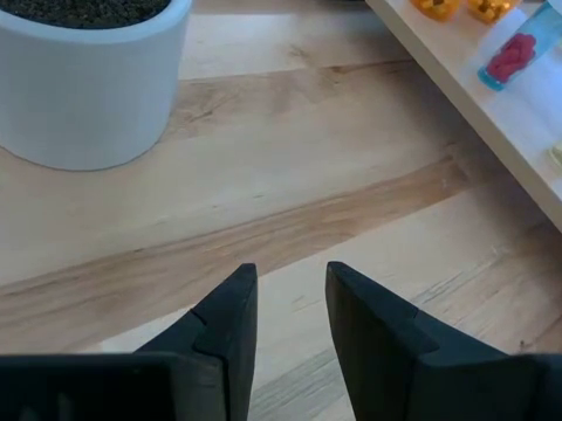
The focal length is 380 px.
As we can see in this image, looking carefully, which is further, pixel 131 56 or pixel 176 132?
pixel 176 132

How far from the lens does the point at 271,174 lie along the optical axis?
215 millimetres

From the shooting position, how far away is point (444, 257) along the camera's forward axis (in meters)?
0.234

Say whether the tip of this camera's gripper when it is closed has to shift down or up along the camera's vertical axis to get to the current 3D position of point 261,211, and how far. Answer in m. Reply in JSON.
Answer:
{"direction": "up", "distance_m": 0.020}

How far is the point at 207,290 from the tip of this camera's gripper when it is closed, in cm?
6.9

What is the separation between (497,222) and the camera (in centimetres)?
27.0

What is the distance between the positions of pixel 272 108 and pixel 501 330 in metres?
0.188

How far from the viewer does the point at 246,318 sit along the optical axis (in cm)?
7.8

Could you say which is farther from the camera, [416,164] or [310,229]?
[416,164]

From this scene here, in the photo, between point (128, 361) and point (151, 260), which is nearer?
point (128, 361)

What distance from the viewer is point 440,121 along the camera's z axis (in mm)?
310

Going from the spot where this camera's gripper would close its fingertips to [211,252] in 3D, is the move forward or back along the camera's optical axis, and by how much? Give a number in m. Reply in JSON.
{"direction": "forward", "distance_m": 0.067}

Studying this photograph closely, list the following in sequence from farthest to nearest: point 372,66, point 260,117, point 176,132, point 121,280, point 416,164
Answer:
point 372,66 > point 416,164 > point 260,117 > point 176,132 > point 121,280

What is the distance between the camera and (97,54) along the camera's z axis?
0.123 metres

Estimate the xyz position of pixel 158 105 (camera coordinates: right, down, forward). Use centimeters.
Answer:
(-5.6, -4.8, 17.1)

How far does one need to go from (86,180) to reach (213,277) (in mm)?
74

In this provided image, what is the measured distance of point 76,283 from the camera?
0.481 feet

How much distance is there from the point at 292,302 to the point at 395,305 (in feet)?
0.349

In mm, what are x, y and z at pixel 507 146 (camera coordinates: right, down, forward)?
(140, -40, 244)

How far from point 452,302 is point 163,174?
173 millimetres

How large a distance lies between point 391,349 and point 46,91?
137 millimetres

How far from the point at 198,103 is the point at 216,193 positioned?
6.2 cm

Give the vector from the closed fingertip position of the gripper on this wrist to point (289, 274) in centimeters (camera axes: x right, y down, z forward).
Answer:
(0.1, 1.1, 7.7)

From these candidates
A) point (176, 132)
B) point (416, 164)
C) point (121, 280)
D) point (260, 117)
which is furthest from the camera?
point (416, 164)

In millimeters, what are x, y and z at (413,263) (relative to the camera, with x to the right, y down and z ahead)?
(76, 31, 222)

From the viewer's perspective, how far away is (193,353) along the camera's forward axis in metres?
0.058

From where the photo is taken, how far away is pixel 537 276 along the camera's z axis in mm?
257
